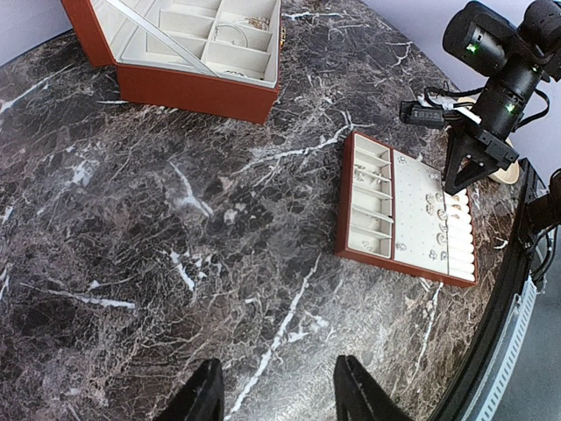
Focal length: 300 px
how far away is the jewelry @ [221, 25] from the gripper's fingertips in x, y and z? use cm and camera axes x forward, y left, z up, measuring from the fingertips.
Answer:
(25.7, 7.2, 30.5)
